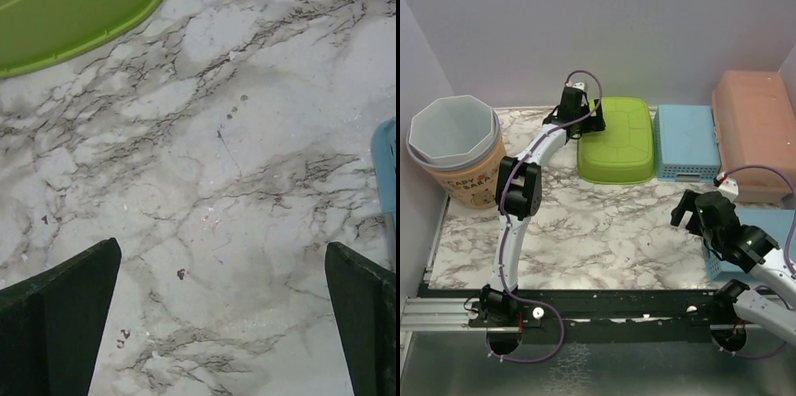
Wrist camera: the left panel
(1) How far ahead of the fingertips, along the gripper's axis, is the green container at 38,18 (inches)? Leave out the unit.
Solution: 9.0
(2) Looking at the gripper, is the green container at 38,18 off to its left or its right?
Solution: left
